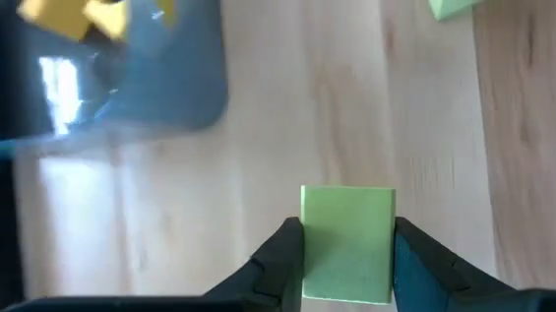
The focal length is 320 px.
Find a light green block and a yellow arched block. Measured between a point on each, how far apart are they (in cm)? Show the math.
Light green block: at (346, 212), depth: about 9.9 cm
Yellow arched block: at (69, 25), depth: about 20.2 cm
Gap in the image plane: about 20.1 cm
Depth gap = 20.2 - 9.9 = 10.3 cm
Straight-line distance = sqrt(gap in the image plane^2 + depth gap^2) = sqrt(20.1^2 + 10.3^2) = 22.6 cm
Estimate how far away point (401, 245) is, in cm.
8.8
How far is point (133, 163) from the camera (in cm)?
21.1
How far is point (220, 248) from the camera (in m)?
0.20
